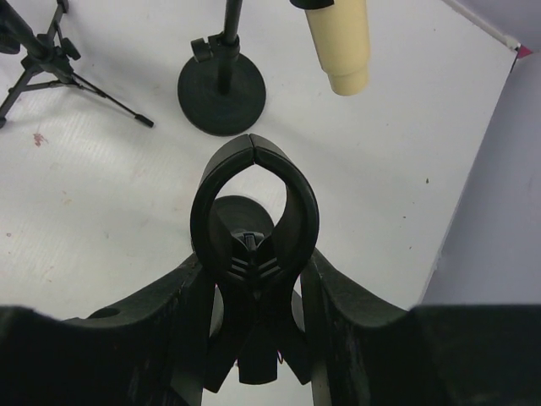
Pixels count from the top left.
Tapping the tripod stand at (47, 57) on its left edge sends it which way, toward the centre or away from the centre of the image?
toward the centre
If we cropped this photo down to only its right half, would the part of the tripod stand at (47, 57) still be in it?
no
